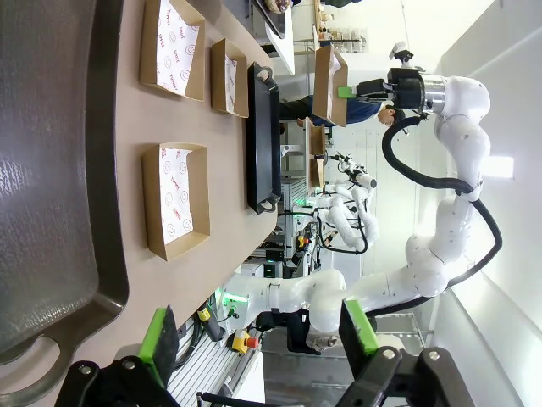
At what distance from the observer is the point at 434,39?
348.5 centimetres

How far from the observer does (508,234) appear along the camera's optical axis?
2.078 m

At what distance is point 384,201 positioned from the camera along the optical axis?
4.414 m

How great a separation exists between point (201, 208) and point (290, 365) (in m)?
3.999

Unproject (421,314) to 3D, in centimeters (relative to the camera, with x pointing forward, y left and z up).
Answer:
(402.4, -233.4, -156.3)

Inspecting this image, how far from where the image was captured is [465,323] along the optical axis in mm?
2713

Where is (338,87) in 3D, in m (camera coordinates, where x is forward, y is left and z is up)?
(0.580, -0.148, 0.248)

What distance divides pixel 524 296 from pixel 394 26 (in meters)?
3.966

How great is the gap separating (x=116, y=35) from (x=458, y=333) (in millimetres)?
3811

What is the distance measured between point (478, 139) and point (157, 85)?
574 millimetres

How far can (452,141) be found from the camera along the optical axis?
539 millimetres

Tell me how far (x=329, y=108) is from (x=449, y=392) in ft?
1.791

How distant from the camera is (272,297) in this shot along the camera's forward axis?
3.145ft

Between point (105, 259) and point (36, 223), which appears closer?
point (36, 223)

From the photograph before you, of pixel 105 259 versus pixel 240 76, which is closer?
pixel 105 259

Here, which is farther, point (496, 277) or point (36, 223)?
point (496, 277)

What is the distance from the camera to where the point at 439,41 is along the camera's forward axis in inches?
135.42

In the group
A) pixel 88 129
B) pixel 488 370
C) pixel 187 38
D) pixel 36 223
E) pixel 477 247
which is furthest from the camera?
pixel 477 247

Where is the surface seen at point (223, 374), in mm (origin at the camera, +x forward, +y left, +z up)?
(953, 144, -568)

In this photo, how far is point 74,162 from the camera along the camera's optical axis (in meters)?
0.249

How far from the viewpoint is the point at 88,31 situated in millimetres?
241

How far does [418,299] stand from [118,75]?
2.724ft

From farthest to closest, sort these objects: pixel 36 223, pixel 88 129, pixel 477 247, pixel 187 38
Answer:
pixel 477 247 > pixel 187 38 > pixel 88 129 > pixel 36 223
